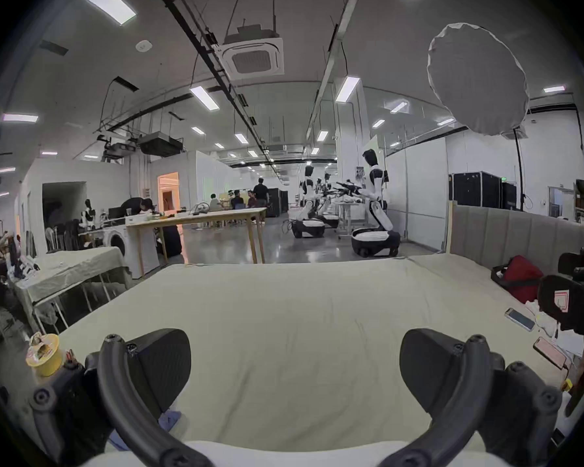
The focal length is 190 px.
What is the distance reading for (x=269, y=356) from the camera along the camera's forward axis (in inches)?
15.36

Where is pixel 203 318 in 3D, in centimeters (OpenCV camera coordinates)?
(-30.5, 28.8, 54.8)

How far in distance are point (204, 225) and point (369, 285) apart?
6.83 metres

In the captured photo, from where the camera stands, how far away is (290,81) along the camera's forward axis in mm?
4995

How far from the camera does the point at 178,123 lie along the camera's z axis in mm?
6223

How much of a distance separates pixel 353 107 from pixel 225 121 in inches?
202.43

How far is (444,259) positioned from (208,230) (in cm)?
640.9

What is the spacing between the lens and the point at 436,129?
5663 mm

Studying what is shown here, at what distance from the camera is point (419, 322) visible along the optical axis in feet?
1.44

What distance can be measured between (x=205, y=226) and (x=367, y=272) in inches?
262.23

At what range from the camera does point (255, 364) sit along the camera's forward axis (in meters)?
0.36

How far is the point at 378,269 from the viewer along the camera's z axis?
2.957ft

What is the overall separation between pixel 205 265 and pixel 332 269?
0.79 metres

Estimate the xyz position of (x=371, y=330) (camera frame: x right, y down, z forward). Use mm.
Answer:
(227, 277, 451)

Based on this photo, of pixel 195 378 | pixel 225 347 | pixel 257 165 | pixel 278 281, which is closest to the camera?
pixel 195 378

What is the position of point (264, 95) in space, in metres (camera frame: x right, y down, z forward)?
(-1.056, -5.201, 5.755)

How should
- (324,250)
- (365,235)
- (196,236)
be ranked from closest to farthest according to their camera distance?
(365,235)
(324,250)
(196,236)

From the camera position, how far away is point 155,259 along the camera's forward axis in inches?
89.25

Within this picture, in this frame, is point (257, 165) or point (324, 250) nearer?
point (324, 250)

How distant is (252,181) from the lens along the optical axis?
25.315 ft

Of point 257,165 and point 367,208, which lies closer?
point 367,208

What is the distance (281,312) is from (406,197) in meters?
3.41
